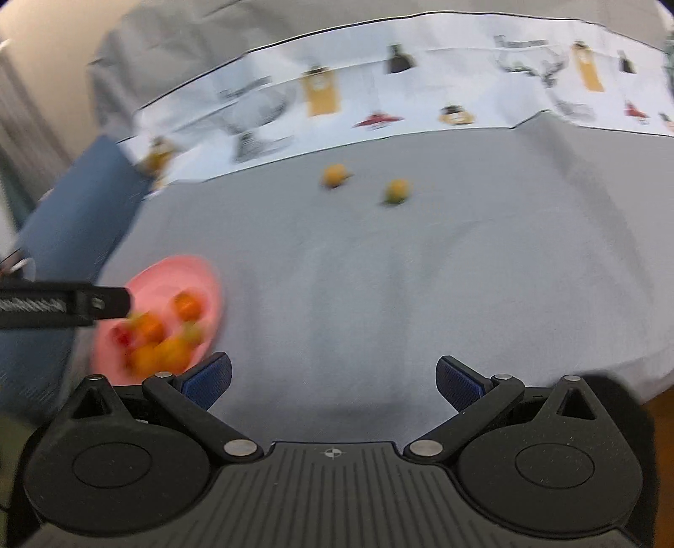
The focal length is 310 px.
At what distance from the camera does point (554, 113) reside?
0.374 m

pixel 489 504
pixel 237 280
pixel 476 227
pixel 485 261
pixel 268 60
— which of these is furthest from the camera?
pixel 268 60

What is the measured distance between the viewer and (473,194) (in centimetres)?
34.8

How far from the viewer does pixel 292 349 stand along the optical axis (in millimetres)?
287

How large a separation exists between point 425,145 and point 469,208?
0.498 feet

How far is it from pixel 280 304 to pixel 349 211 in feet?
0.479

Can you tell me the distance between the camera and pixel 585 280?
0.241 metres

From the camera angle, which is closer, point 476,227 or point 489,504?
point 489,504

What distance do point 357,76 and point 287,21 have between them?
0.187 meters

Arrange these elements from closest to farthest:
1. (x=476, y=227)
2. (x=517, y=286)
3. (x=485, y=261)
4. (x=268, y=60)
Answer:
(x=517, y=286) → (x=485, y=261) → (x=476, y=227) → (x=268, y=60)

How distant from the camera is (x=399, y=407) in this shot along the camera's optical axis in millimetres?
233

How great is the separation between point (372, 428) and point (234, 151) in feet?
1.793

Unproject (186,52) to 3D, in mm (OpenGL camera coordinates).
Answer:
(-311, 482, -478)

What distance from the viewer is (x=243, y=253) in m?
0.388

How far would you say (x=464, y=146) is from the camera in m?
0.406

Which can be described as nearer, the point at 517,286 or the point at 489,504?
the point at 489,504

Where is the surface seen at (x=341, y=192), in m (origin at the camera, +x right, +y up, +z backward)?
(0.008, 0.120, -0.410)

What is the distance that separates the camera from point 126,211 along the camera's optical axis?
1.656 feet

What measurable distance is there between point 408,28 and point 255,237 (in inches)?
20.17

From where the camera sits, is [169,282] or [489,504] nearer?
[489,504]

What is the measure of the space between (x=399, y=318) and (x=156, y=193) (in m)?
0.548

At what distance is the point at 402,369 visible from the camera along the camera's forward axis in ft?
0.822

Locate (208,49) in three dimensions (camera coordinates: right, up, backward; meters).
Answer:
(-0.261, 0.480, -0.483)
